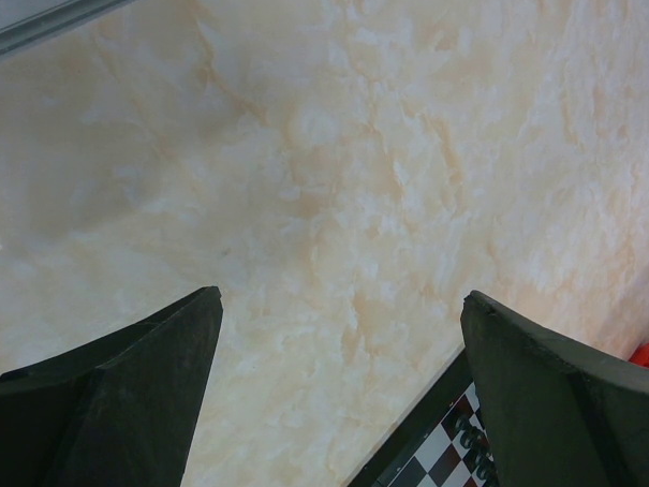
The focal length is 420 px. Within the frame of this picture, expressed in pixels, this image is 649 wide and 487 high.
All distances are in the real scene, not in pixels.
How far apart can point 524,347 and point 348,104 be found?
0.17 m

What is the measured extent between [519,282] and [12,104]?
0.37 metres

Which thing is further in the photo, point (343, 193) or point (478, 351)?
point (343, 193)

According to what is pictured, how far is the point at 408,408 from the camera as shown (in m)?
0.32

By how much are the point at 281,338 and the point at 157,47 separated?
6.08 inches

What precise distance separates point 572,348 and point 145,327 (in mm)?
101

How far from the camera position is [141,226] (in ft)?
0.59

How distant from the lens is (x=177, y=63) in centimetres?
17.4

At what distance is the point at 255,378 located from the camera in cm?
23.4

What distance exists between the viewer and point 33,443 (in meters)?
0.06

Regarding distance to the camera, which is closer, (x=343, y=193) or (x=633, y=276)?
(x=343, y=193)

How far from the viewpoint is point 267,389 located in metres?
0.24

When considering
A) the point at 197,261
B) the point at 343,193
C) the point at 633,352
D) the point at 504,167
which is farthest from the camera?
the point at 633,352

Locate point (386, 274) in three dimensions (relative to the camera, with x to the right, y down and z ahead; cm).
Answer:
(4.0, 2.0, 27.2)

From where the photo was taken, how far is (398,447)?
0.31m

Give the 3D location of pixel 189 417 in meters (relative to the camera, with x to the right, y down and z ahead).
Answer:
(-0.039, 0.050, 0.121)

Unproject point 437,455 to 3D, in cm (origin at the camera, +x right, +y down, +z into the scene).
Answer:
(9.0, 17.0, 33.0)

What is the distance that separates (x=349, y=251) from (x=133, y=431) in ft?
0.57

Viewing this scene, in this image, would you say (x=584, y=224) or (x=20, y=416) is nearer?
(x=20, y=416)

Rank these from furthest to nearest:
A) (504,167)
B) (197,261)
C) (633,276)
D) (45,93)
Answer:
(633,276), (504,167), (197,261), (45,93)

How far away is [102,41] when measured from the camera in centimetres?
15.8

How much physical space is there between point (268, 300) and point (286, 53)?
0.409ft

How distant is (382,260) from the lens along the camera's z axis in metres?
0.27
